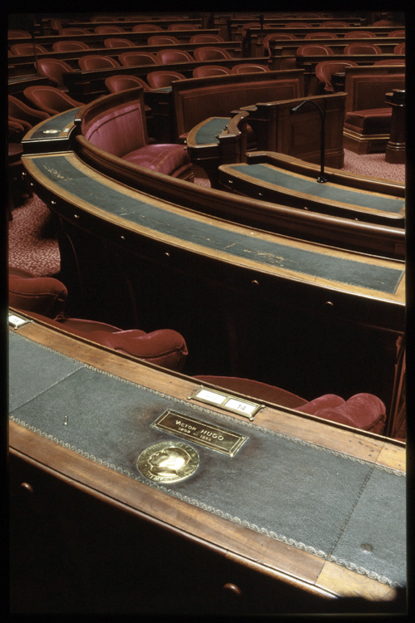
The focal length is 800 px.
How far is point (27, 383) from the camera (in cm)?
166.0
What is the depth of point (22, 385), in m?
1.656
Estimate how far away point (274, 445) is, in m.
1.470
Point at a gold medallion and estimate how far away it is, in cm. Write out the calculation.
Location: (168, 462)
Edges: (137, 464), (198, 458)
Span in pixels = sqrt((198 - 137)^2 + (464 - 458)^2) = 61 px
Physical span: about 11.0 cm
Depth = focal length * physical span / span in pixels = 800 * 11.0 / 61 = 144.3 cm
